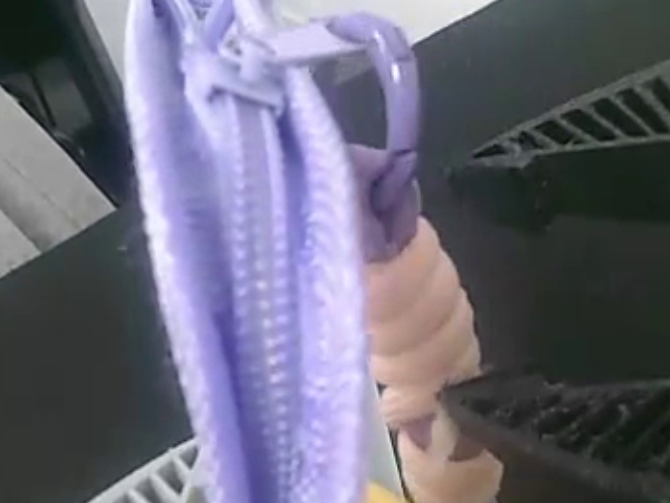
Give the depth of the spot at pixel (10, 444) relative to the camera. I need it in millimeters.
368
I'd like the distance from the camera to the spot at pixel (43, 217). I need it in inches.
25.1
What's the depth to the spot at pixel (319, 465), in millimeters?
94
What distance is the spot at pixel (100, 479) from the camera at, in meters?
0.339
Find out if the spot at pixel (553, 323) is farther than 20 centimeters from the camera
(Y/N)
Y
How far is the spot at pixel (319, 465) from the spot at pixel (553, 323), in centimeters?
25.3
